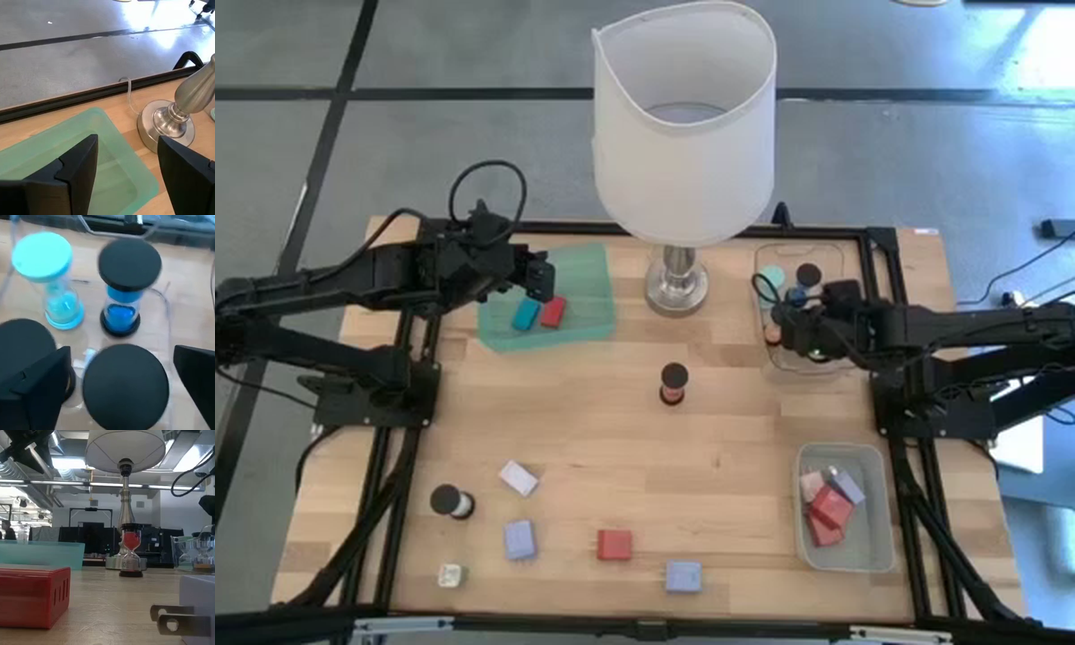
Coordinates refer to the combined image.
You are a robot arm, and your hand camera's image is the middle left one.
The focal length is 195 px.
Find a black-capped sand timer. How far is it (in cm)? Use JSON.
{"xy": [125, 379], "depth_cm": 10.4}
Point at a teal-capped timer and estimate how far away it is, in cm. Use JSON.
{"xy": [44, 256], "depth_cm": 14.2}
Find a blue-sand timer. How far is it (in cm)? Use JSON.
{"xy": [129, 265], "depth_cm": 13.6}
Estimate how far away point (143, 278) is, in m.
0.132
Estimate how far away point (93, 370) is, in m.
0.107
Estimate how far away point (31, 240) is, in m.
0.148
